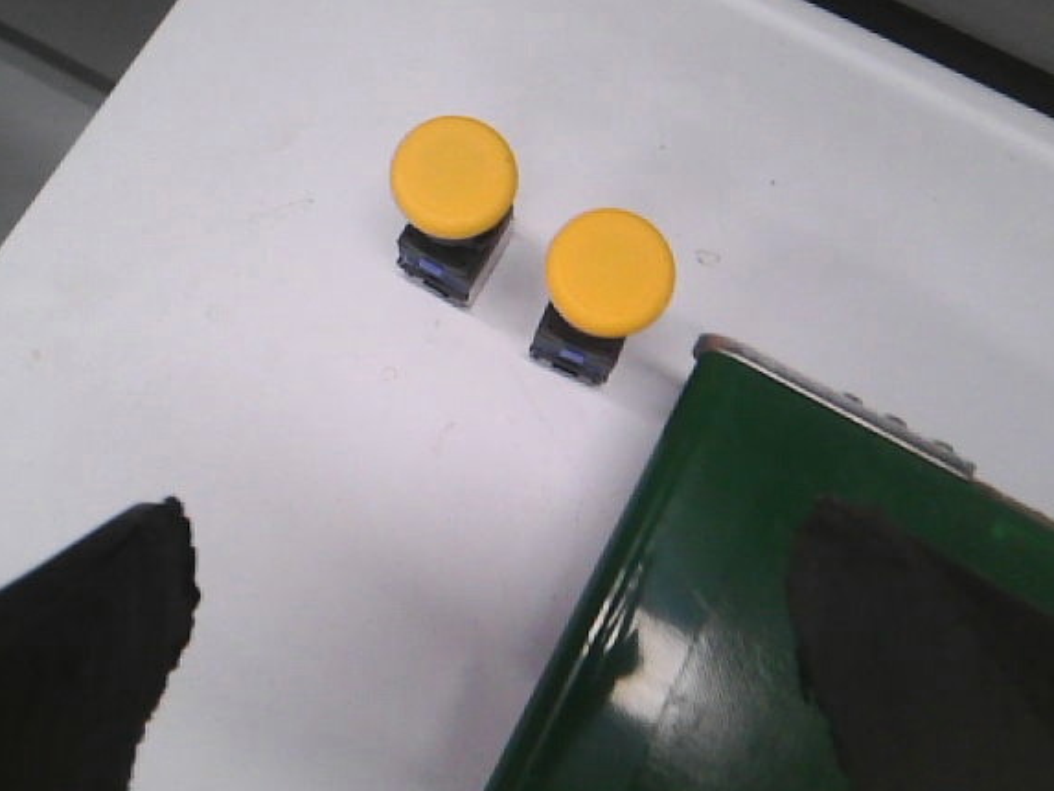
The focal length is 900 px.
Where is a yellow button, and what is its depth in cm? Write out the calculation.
Position in the image: (455, 175)
Edge pixels: (390, 177), (517, 177)
Apparent size = 517 − 390 = 127 px
Physical size ≈ 3.8 cm
Depth = focal length × physical size / apparent size = 900 × 3.8 / 127 = 26.9 cm
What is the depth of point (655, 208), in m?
0.346
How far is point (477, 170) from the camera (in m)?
0.267
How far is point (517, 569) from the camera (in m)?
0.314
